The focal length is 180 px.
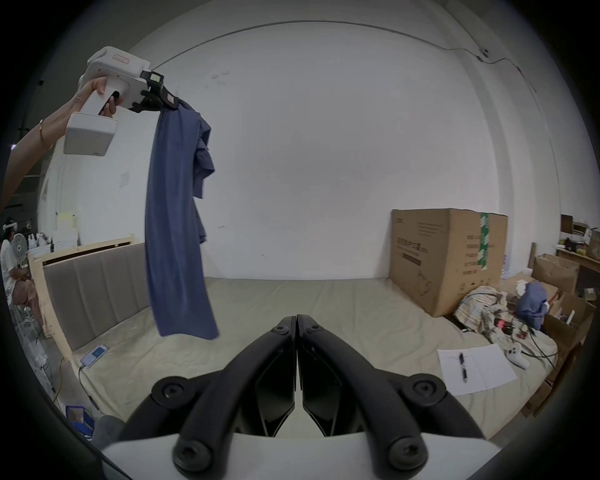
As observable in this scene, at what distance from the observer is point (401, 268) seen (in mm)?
1004

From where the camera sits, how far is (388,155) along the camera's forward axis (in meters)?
1.076

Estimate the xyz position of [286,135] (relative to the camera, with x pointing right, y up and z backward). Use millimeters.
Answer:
(-96, 748, -1127)

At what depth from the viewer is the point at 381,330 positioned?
23.58 inches

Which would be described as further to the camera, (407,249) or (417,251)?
(407,249)

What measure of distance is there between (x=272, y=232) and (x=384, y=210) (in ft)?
2.640

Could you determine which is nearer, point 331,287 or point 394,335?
point 394,335

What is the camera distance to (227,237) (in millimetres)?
1269

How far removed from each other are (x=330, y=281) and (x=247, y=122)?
133.1 centimetres

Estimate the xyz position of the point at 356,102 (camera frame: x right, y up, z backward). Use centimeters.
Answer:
(42.0, 103.3, -103.2)

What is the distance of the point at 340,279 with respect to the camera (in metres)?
1.245

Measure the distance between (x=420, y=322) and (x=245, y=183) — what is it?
4.372 ft

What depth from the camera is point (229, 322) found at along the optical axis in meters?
0.684

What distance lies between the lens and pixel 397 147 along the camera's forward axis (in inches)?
41.56

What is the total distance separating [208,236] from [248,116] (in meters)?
0.998

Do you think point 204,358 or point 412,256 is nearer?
point 204,358

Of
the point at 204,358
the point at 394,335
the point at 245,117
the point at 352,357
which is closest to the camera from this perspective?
the point at 352,357

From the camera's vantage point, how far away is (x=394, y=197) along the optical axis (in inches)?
44.17

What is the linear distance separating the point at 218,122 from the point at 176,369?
160.4 cm

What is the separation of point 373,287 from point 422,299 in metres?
0.341

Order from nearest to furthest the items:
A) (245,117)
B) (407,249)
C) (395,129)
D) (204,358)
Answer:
(204,358)
(407,249)
(395,129)
(245,117)

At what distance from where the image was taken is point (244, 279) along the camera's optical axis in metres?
1.234

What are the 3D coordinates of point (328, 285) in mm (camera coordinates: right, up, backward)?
(182, -289, -1106)
